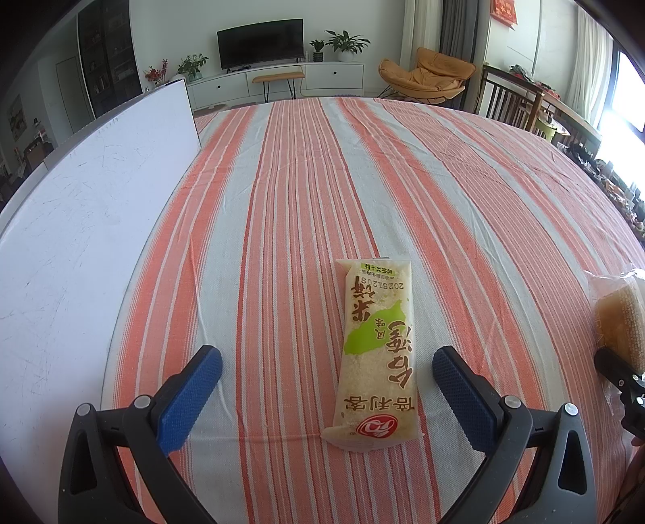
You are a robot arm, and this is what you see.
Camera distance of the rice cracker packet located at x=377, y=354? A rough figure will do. approximately 96 millimetres
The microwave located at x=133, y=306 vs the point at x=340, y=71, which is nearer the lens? No microwave in view, so I can't say.
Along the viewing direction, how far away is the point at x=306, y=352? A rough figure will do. approximately 114 millimetres
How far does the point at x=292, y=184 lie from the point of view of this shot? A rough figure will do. approximately 194 millimetres
